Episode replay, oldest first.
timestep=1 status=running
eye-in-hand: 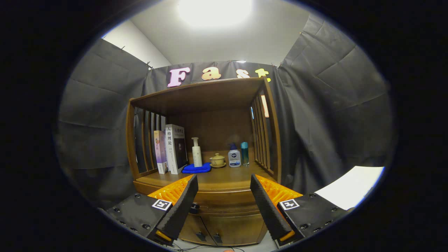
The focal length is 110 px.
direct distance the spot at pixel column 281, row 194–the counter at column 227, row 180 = 34cm
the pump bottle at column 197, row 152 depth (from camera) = 56cm
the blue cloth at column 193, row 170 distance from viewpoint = 49cm
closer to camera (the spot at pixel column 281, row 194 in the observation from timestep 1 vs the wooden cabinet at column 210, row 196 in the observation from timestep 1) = the spot at pixel column 281, row 194 in the observation from timestep 1
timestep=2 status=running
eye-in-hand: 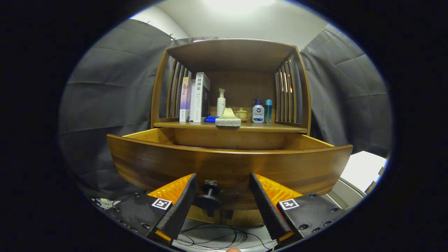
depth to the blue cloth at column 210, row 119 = 52cm
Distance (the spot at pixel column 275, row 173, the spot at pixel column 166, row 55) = 58cm
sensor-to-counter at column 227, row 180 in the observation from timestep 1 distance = 39cm
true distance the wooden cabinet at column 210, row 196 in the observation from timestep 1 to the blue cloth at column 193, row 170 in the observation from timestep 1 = 23cm
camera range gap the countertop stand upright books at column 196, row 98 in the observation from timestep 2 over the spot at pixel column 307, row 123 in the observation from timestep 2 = 19cm
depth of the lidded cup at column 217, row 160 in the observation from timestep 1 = 56cm
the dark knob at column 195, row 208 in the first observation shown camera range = 28cm
